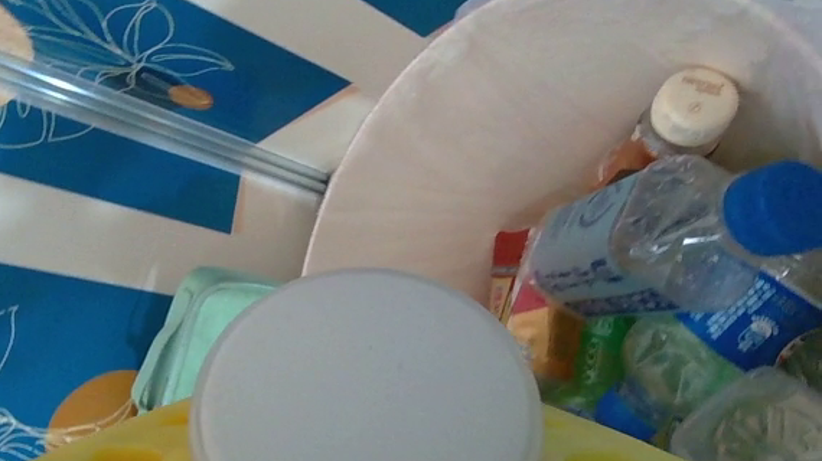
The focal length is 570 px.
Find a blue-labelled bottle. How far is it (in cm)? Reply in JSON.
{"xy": [675, 238], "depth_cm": 23.1}
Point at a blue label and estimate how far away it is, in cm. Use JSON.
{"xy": [750, 332], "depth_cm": 25.0}
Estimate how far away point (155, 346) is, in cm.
66.5
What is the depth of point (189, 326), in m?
0.643
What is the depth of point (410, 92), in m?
0.308
